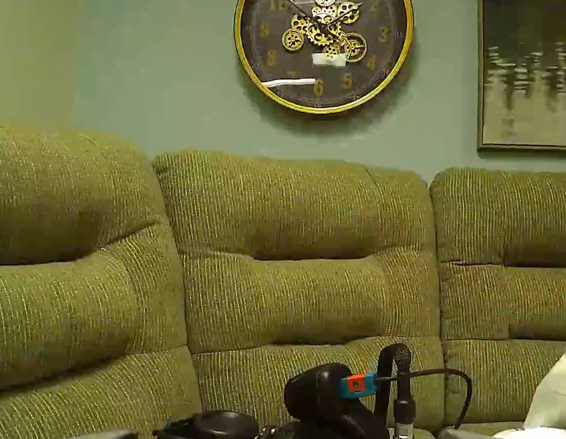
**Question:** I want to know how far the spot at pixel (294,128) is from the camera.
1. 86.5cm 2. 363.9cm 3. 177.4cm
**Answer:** 3

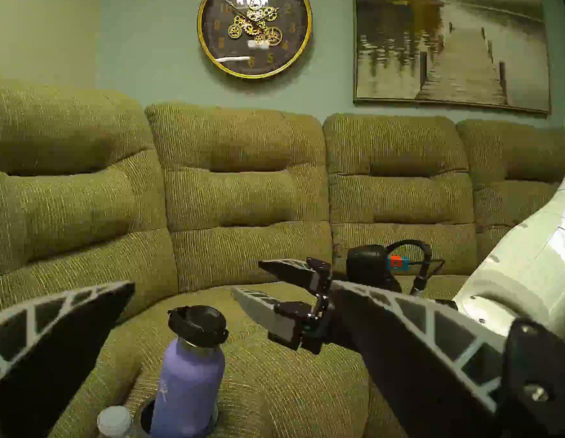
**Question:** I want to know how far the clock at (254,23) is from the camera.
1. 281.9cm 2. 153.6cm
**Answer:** 2

